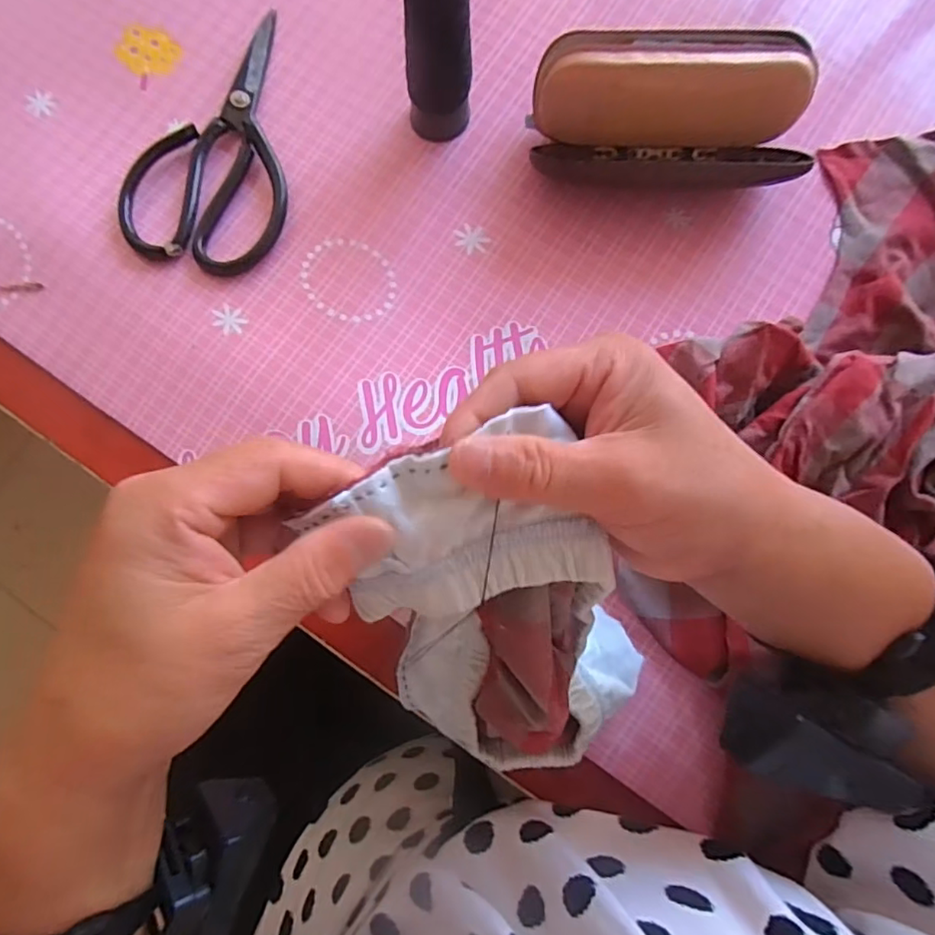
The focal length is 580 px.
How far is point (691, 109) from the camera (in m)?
0.317
